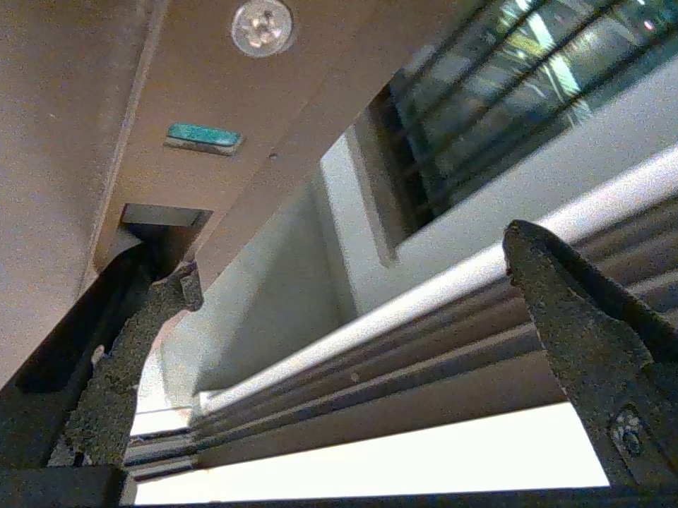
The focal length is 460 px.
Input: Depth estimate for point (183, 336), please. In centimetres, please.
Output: Approximately 114.1 centimetres
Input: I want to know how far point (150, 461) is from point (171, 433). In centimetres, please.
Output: Approximately 7.5 centimetres
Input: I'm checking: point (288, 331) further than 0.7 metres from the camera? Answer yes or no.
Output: Yes
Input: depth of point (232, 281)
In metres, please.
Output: Approximately 1.254 metres
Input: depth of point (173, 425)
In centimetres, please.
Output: Approximately 105.6 centimetres
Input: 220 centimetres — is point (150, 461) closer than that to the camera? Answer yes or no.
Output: Yes
